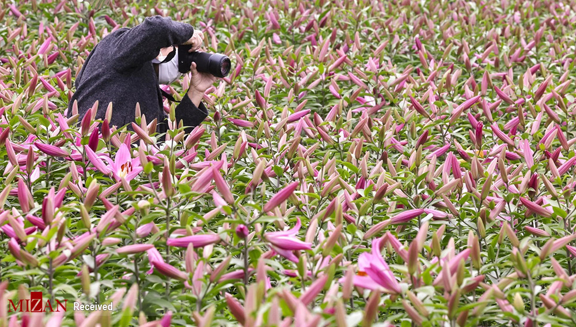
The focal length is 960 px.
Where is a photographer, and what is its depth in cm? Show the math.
Pixel: (141, 74)
Opposite edges: (75, 86), (212, 75)
Size in pixels = √((212 − 75)² + (86 − 75)²) = 137 px
True size ≈ 50.3 cm
Depth = focal length × true size / size in pixels = 960 × 50.3 / 137 = 352.5 cm
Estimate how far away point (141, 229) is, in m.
2.584
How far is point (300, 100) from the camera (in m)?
4.110
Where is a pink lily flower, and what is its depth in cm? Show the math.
Pixel: (375, 271)
Opposite edges: (363, 252), (387, 292)
Size in pixels = √((387 − 363)² + (292 − 252)²) = 47 px
True size ≈ 11.7 cm
Depth = focal length × true size / size in pixels = 960 × 11.7 / 47 = 239.0 cm
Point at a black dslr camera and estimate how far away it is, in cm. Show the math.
Pixel: (203, 61)
Opposite edges: (178, 56), (230, 67)
Size in pixels = √((230 − 178)² + (67 − 56)²) = 53 px
True size ≈ 20.2 cm
Depth = focal length × true size / size in pixels = 960 × 20.2 / 53 = 365.9 cm
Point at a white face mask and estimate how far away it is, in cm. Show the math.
Pixel: (167, 70)
Opposite edges: (166, 56), (167, 83)
Size in pixels = √((167 − 166)² + (83 − 56)²) = 27 px
True size ≈ 10.8 cm
Depth = focal length × true size / size in pixels = 960 × 10.8 / 27 = 384.0 cm
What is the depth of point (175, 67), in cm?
377.5
